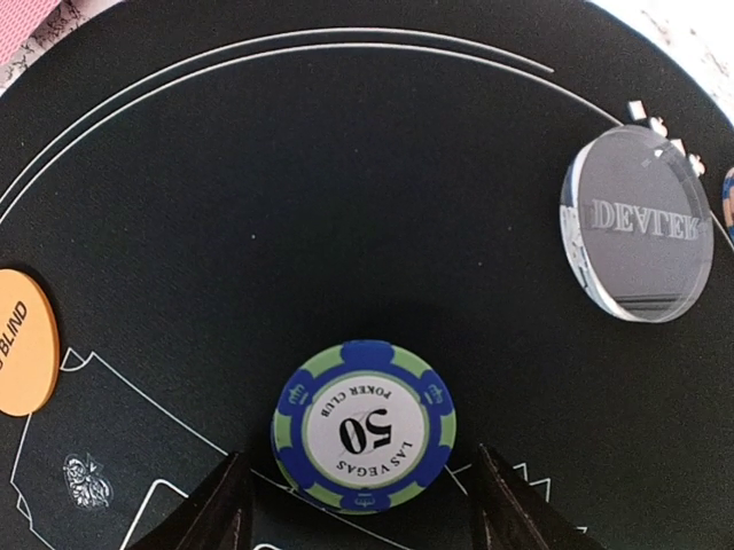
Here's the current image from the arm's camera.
Prompt: Depth estimate for point (610, 277), please. Use m. Just the number.
Response: 0.095

Prompt: How far is point (197, 233) to point (560, 485) (m)? Just the number.
Response: 0.127

Prompt: Is point (560, 485) out past 0.2 m from the camera?
Response: no

Prompt: I'd like the distance from the camera to point (59, 125). Use m. Just the number.
Response: 0.101

Prompt: Which is the closer of the two, point (284, 401) or point (239, 163)?
Response: point (284, 401)

Prompt: What's the z-distance of point (197, 233) from the camera (m)? Just the number.
Response: 0.100

Prompt: Give me the depth of point (288, 529). Use m. Just the number.
Response: 0.094

